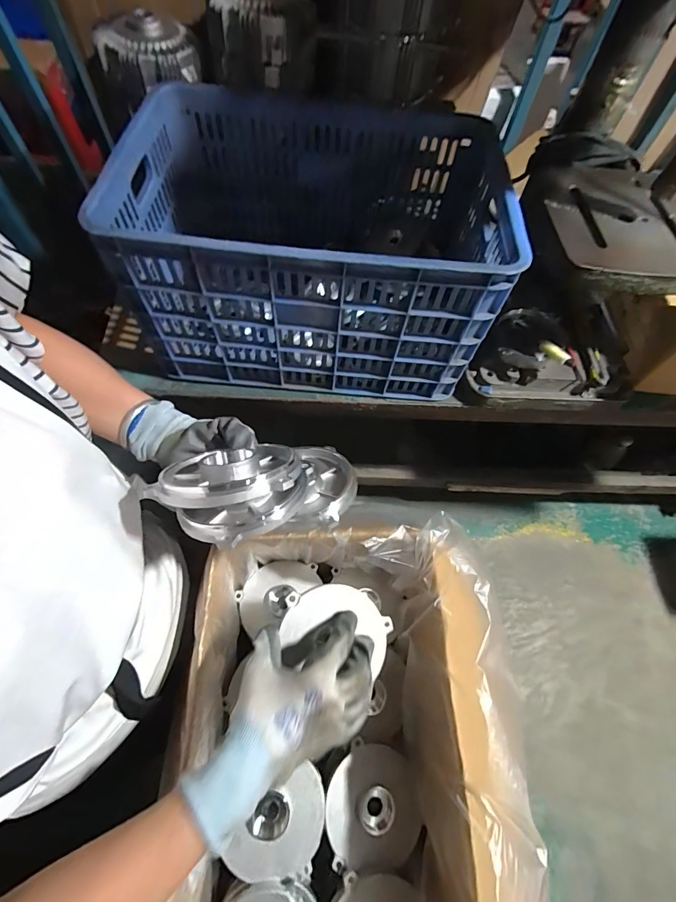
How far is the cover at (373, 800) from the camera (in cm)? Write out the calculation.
Opposite edges: (373, 743), (373, 872)
Real size ≈ 14.5 cm
Size in the image = 872 − 743 = 129 px
Focal length ≈ 380 px
Distance = focal length × real size / size in the image = 380 × 14.5 / 129 = 42.7 cm
